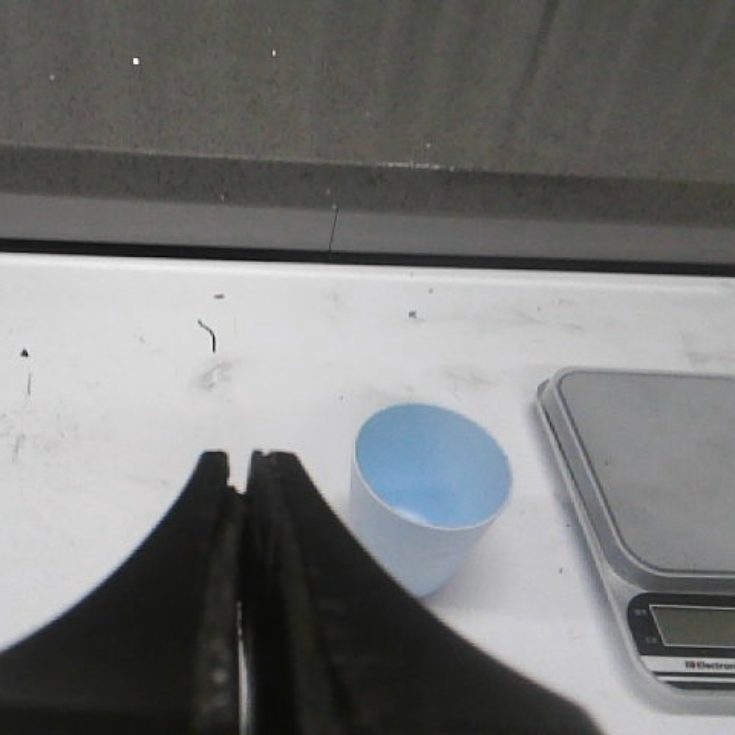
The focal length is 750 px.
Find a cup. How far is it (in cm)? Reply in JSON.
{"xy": [431, 475], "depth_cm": 41.2}
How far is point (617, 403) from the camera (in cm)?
45.8
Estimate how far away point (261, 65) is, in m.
0.643
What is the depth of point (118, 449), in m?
0.451
